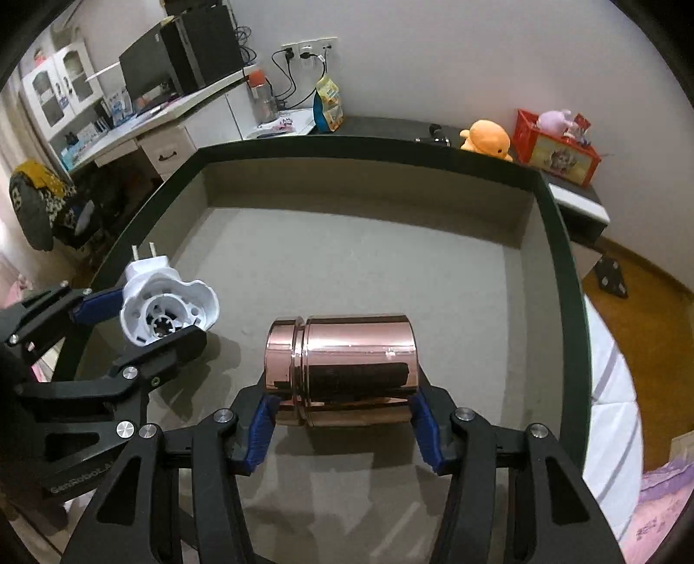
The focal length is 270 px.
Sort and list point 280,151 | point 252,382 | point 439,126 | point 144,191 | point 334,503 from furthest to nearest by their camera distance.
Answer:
point 144,191, point 439,126, point 280,151, point 252,382, point 334,503

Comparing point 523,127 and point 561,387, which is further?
point 523,127

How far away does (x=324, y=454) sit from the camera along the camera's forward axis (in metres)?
0.11

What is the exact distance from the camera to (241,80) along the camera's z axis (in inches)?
29.96

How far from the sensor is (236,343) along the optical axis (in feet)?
0.48

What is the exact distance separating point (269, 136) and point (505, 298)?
1029 millimetres

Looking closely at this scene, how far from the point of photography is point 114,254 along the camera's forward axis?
0.14 m

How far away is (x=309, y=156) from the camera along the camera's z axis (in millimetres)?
171

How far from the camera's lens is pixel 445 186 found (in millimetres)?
156

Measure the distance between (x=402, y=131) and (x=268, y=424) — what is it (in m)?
1.03

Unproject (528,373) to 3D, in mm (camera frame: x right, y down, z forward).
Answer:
(94, 38, 106)

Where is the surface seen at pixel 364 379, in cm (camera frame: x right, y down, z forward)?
(0.7, 2.5, 8.0)

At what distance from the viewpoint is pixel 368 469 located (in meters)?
0.10

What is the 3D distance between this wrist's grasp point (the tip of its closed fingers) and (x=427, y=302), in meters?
0.06

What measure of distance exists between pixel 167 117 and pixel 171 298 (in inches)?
34.89

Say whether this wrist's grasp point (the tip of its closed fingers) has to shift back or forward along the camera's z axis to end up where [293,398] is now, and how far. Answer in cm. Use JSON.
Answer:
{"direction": "back", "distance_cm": 4.7}

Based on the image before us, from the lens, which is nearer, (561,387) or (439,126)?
(561,387)

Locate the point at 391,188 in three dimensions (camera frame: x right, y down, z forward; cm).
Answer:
(3.4, -7.5, 17.0)

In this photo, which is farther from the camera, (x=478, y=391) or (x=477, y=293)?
(x=477, y=293)

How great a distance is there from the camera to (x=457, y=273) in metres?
0.15

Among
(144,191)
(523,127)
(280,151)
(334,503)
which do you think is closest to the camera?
(334,503)

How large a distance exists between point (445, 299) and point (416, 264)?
29mm

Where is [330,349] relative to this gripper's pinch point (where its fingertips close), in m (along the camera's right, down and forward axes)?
(-0.004, -0.020, -0.047)

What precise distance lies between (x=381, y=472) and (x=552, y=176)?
103.9cm

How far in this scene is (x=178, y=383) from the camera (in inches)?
5.35

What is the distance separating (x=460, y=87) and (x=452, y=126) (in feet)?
0.60

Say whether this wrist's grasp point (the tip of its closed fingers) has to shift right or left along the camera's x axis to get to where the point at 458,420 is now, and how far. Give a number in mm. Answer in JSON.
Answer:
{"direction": "right", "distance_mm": 34}
